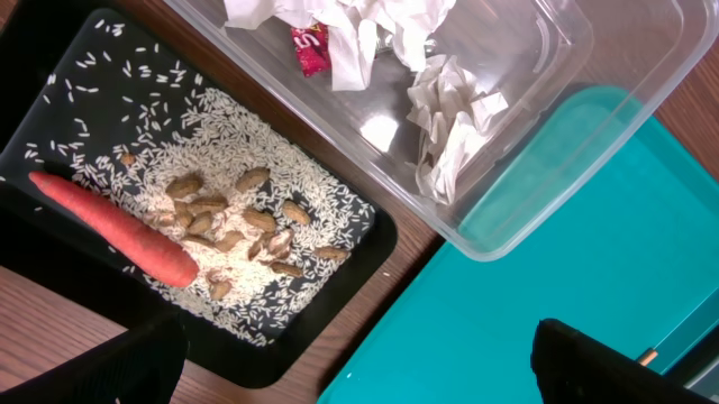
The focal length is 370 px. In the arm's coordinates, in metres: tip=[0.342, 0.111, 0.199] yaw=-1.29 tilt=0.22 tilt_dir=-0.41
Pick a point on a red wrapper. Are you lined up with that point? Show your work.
Red wrapper: at (310, 38)
Where the gripper would land: (322, 173)
Gap right in the image: about -0.008 m
Gap up in the image: about 0.093 m
Image right, in the arm's axes = (cos(yaw), sin(yaw)) = (cos(-1.29), sin(-1.29)) = (0.277, -0.961)
Image up, in the arm's axes = (-sin(yaw), cos(yaw)) = (0.961, 0.277)
Move = gap right * image right + gap up * image up = -0.008 * (0.277, -0.961) + 0.093 * (0.961, 0.277) = (0.087, 0.033) m
Goal = tip + move = (0.342, 0.111) + (0.087, 0.033) = (0.429, 0.144) m
Distance to move = sqrt(0.087^2 + 0.033^2) = 0.093 m
Lined up (within 0.02 m)? 0.093 >= 0.02, so no
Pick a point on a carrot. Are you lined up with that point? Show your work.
Carrot: at (151, 250)
Where the gripper would land: (322, 173)
Gap right in the image: about -0.129 m
Gap up in the image: about -0.052 m
Image right, in the arm's axes = (cos(yaw), sin(yaw)) = (cos(-1.29), sin(-1.29)) = (0.277, -0.961)
Image up, in the arm's axes = (-sin(yaw), cos(yaw)) = (0.961, 0.277)
Move = gap right * image right + gap up * image up = -0.129 * (0.277, -0.961) + (-0.052) * (0.961, 0.277) = (-0.086, 0.110) m
Goal = tip + move = (0.342, 0.111) + (-0.086, 0.110) = (0.256, 0.221) m
Distance to move = sqrt((-0.086)^2 + 0.110^2) = 0.140 m
Lined up (within 0.02 m)? 0.140 >= 0.02, so no
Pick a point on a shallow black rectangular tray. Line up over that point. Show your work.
Shallow black rectangular tray: at (53, 251)
Where the gripper would land: (322, 173)
Gap right in the image: about -0.203 m
Gap up in the image: about -0.055 m
Image right, in the arm's axes = (cos(yaw), sin(yaw)) = (cos(-1.29), sin(-1.29)) = (0.277, -0.961)
Image up, in the arm's axes = (-sin(yaw), cos(yaw)) = (0.961, 0.277)
Move = gap right * image right + gap up * image up = -0.203 * (0.277, -0.961) + (-0.055) * (0.961, 0.277) = (-0.109, 0.180) m
Goal = tip + move = (0.342, 0.111) + (-0.109, 0.180) = (0.233, 0.291) m
Distance to move = sqrt((-0.109)^2 + 0.180^2) = 0.210 m
Lined up to begin with (within 0.02 m)? 0.210 >= 0.02, so no
